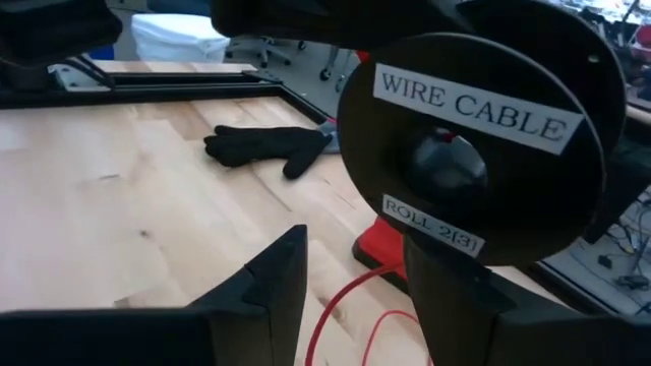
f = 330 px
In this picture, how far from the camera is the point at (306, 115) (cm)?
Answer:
58.8 cm
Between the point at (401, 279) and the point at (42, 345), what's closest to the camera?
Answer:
the point at (42, 345)
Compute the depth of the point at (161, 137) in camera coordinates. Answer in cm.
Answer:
41.9 cm
